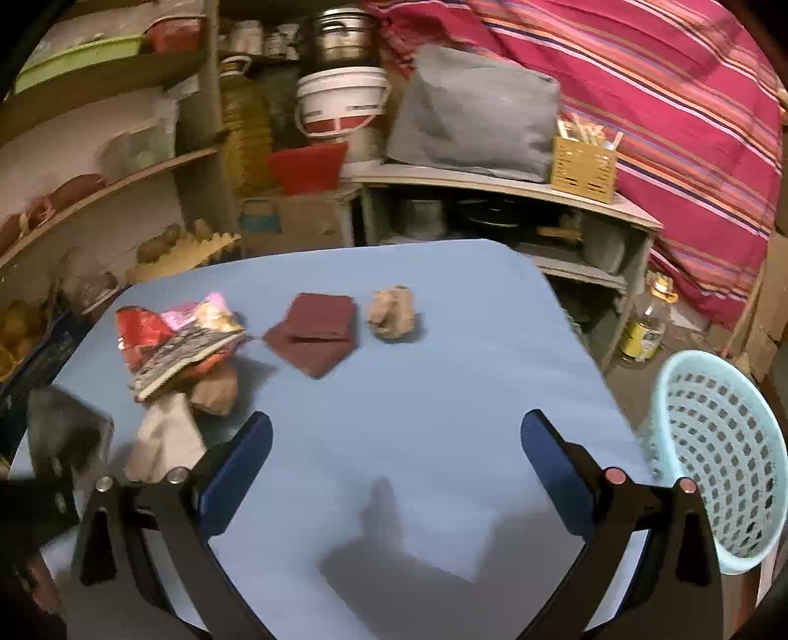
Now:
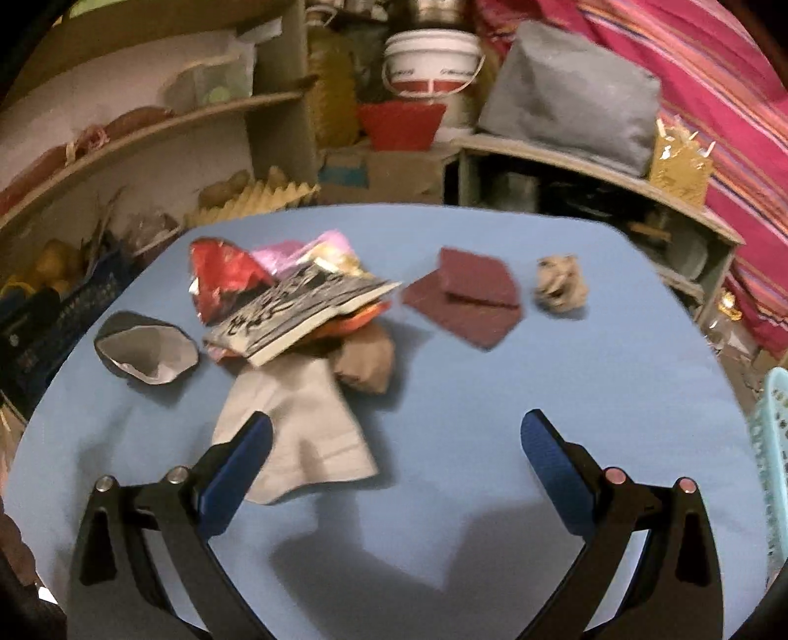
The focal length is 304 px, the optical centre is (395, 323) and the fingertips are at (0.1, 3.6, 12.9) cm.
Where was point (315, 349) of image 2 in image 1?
[182, 387]
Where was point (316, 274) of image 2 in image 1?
[189, 332]
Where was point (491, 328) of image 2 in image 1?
[323, 360]
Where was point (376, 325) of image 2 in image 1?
[222, 367]
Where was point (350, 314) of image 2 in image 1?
[200, 361]
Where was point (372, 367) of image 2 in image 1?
[214, 397]
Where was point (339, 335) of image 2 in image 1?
[197, 376]
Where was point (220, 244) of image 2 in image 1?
[138, 310]
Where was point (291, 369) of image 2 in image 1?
[166, 402]
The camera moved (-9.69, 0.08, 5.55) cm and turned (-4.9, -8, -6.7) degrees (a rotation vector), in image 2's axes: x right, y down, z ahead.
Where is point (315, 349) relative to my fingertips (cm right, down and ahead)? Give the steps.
In image 1: (182, 387)
Lens distortion: too large to triangulate
Depth: about 15.4 cm
Right of the camera = (x - centre x) * depth / focal length = (315 - 395) * 15.4 / 304 = -4.1 cm
Down from the camera = (y - centre y) * depth / focal length = (349 - 323) * 15.4 / 304 = 1.3 cm
From the fingertips = (right, down, depth) - fingertips = (-4.1, 1.3, 15.4) - (0.1, 3.6, 12.9) = (-4.2, -2.3, 2.5) cm
Between the fingers? no
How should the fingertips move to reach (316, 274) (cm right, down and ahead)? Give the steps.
In image 1: (189, 332)
Lens distortion: too large to triangulate
Depth: about 17.9 cm
Right of the camera: about -4.8 cm
Down from the camera: about -3.0 cm
From the fingertips = (right, down, depth) - fingertips = (-4.8, -3.0, 17.9) - (0.1, 3.6, 12.9) = (-4.9, -6.6, 5.0) cm
Between the fingers? no
